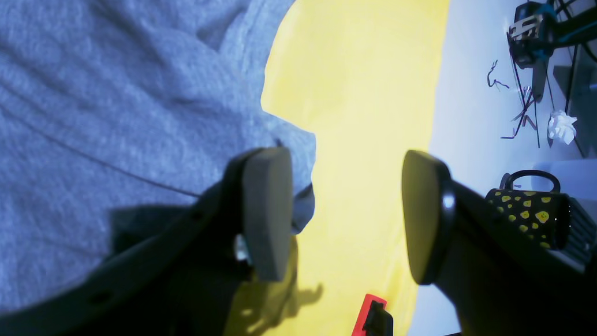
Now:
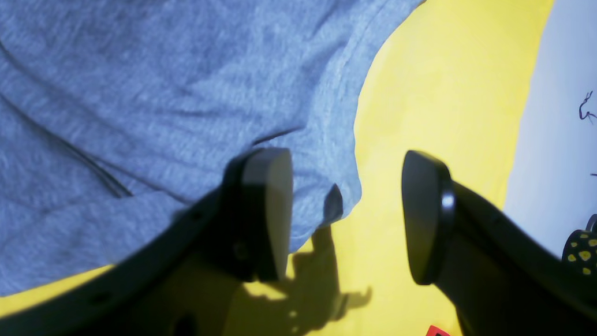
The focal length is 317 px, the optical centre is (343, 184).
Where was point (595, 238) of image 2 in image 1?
[506, 194]
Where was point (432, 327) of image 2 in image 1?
[367, 295]
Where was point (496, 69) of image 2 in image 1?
[408, 39]
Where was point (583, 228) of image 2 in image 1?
[497, 186]
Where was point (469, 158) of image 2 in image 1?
[389, 128]
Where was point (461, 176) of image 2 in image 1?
[382, 146]
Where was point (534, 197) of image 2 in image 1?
[452, 161]
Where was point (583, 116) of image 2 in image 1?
[491, 83]
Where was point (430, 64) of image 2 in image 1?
[342, 33]
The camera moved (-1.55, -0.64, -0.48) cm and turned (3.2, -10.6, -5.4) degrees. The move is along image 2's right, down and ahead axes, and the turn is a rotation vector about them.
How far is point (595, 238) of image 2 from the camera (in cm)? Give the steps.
Match in image 1: (506, 194)
Lens distortion: small
With the camera's turn undone = (506, 194) rotated by (-3.2, 10.6, 5.4) degrees = (587, 235)
Shift in x = 587 - 595 = -8 px, too small to triangulate
Estimated depth: about 40.1 cm
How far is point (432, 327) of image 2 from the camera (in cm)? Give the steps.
Match in image 1: (367, 295)
Lens distortion: small
With the camera's turn undone = (367, 295) rotated by (-3.2, 10.6, 5.4) degrees = (417, 324)
Shift in x = 417 - 432 = -15 px
Pixels from centre = 417 - 343 = 74 px
Depth = (focal length * move right - pixels from centre * move ahead) / shift = (317 * (-1.55) - 74 * (-0.48)) / (-15) = (-491.35 - (-35.52)) / (-15) = -455.83 / (-15) = 30.4 cm
